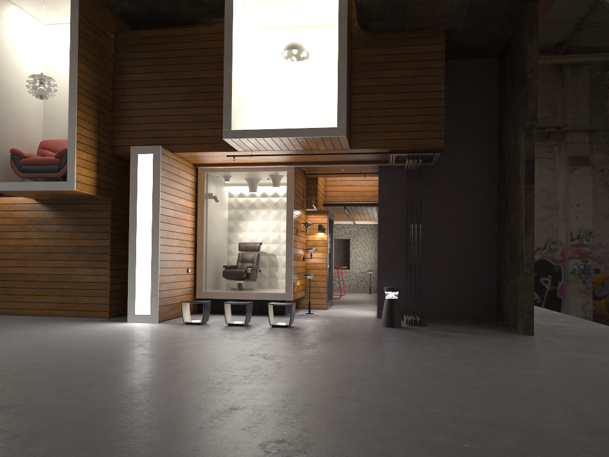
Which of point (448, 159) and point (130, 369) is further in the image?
point (448, 159)

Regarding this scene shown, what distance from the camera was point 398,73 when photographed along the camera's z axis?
906 centimetres

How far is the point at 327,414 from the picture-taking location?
12.2 feet

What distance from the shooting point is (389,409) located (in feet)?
12.7

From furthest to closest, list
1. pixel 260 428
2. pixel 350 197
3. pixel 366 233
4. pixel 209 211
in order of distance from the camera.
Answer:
pixel 366 233
pixel 350 197
pixel 209 211
pixel 260 428

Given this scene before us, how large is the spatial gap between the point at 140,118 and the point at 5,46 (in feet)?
8.09

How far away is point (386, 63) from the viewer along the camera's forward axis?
9.08 m

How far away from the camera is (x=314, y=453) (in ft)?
9.66

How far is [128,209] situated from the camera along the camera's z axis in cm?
1053

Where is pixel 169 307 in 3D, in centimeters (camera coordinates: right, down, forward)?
(-246, 97, 959)

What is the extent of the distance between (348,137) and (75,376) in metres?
5.91

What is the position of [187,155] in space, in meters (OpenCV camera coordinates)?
(-2.18, -1.86, 9.83)

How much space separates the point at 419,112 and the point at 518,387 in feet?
18.5

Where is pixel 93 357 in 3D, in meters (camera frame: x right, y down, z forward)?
(-2.33, 1.13, 5.81)

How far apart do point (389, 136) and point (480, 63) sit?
9.27 ft

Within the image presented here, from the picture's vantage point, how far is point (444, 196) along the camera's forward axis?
10270 mm

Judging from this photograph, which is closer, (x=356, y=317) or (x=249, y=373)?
(x=249, y=373)

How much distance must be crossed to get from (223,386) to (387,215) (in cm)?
664

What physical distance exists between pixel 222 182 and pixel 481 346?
7197 millimetres

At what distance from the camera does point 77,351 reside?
618cm

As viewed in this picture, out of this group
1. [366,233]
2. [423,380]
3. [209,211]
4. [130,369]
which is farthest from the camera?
[366,233]

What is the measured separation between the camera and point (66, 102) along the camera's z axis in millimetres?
10021
